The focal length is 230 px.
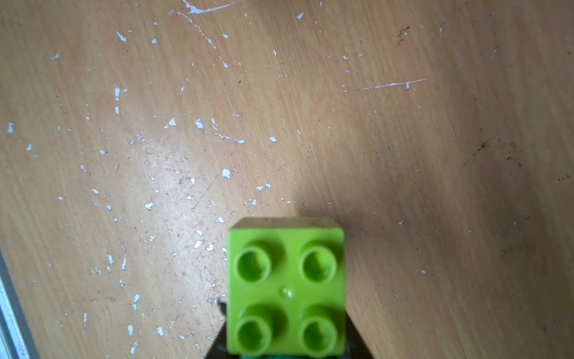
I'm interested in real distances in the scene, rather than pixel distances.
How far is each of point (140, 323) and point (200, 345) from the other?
6.1 centimetres

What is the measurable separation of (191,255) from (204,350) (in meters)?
0.086

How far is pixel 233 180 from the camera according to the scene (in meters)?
0.213

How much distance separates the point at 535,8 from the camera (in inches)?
8.21

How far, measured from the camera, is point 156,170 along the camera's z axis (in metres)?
0.214

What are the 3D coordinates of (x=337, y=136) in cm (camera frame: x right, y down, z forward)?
(4.5, -3.7, 21.1)

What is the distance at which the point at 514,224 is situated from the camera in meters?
0.211

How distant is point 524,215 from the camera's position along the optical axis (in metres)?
0.211

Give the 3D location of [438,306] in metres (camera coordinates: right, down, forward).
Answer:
(0.136, 0.108, 0.213)

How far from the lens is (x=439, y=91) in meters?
0.210

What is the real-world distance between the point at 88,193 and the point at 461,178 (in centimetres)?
34.7

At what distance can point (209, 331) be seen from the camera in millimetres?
216

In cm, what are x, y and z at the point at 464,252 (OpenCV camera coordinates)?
(15.9, 6.1, 21.2)

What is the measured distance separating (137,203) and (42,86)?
141 millimetres

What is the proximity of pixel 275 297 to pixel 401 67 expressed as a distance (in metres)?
0.219

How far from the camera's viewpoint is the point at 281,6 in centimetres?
21.0

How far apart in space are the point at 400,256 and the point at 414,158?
0.083 meters

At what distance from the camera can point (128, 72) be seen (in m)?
0.212
